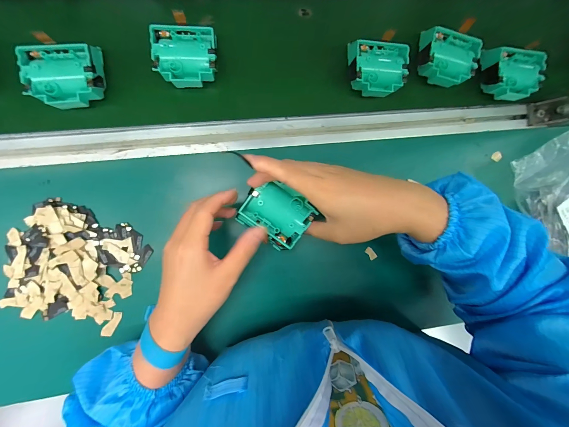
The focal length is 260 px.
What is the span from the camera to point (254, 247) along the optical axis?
0.266 m

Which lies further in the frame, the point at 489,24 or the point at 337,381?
the point at 489,24

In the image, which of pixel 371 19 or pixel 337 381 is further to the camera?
pixel 371 19

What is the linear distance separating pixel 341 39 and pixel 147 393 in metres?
0.491

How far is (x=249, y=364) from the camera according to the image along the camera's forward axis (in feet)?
0.860

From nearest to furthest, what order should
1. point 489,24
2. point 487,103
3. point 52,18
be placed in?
1. point 52,18
2. point 487,103
3. point 489,24

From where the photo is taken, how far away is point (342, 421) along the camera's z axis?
21.0cm

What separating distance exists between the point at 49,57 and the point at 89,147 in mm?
102

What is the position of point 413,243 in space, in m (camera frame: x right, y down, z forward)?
(0.141, 0.033, 0.286)

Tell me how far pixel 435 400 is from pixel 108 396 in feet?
0.976

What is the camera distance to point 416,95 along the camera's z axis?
0.397m

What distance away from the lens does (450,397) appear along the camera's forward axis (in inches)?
8.44

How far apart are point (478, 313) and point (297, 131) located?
0.316 metres

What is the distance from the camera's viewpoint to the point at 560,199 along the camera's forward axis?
37.7 cm

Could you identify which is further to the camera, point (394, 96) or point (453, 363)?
point (394, 96)

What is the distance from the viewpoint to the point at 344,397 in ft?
0.742

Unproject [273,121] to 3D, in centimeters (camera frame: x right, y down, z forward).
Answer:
(-1.6, -13.1, 37.3)

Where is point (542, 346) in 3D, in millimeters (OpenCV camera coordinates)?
(223, 114, 227)

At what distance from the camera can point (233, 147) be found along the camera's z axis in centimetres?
36.4

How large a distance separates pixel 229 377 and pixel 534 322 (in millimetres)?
287

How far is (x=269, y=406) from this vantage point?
223 mm

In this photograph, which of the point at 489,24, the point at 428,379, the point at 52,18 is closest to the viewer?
the point at 428,379

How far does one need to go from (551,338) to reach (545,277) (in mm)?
53
